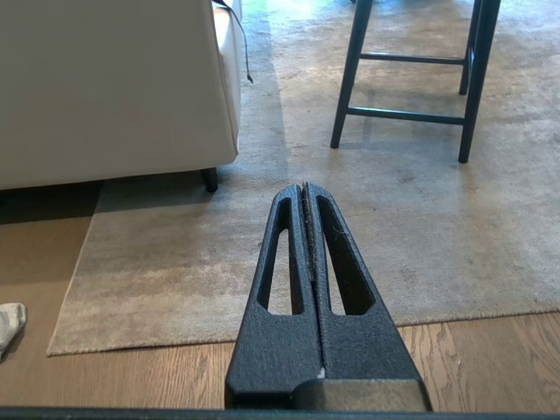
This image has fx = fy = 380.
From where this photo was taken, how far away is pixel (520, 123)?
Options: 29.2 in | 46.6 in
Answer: 46.6 in
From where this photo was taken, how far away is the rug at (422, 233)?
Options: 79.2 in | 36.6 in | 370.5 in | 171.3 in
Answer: 36.6 in
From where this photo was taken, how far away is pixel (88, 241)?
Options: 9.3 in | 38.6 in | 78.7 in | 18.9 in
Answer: 38.6 in
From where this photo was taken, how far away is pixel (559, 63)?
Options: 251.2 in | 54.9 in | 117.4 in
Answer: 54.9 in
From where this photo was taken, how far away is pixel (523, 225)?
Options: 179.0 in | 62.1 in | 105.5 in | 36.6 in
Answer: 36.6 in
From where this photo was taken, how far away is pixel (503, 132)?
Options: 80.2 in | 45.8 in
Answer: 45.8 in
